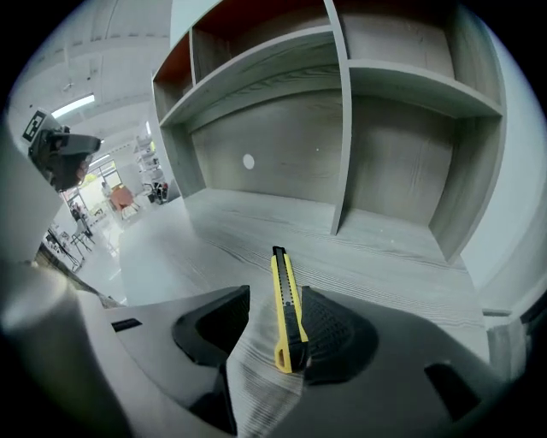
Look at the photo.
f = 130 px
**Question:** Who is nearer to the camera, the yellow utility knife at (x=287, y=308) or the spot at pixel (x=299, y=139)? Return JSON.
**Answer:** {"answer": "yellow utility knife at (x=287, y=308)"}

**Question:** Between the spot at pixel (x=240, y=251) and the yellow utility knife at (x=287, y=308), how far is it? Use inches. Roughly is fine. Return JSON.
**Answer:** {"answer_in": 5}

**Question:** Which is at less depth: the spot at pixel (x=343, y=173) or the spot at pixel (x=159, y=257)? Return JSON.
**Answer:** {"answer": "spot at pixel (x=343, y=173)"}

